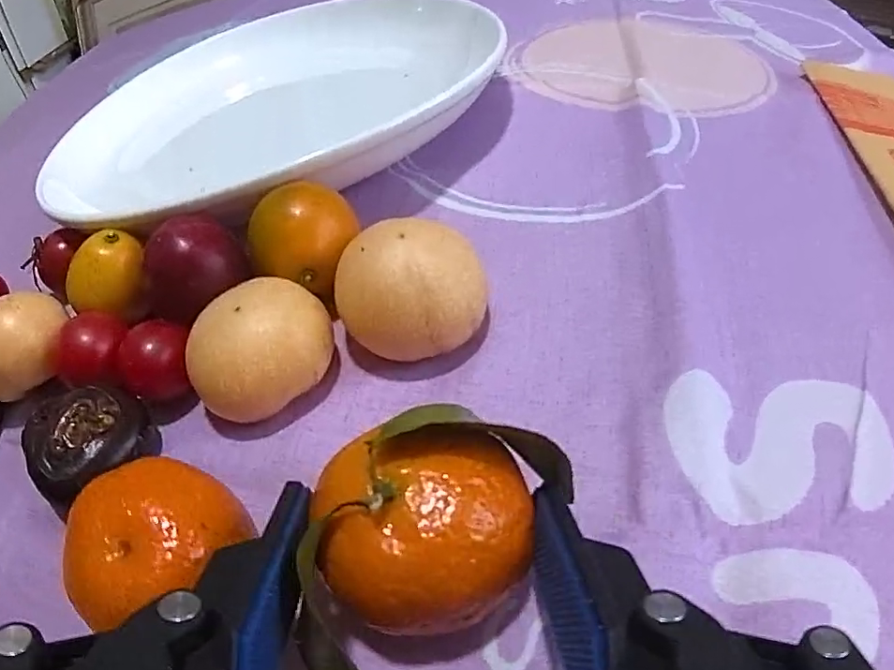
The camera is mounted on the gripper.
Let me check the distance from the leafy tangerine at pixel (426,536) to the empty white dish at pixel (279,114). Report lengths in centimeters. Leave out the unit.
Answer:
26.7
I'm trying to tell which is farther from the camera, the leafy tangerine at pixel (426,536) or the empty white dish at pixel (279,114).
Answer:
empty white dish
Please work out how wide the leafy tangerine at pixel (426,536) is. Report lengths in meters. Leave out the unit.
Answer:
0.038
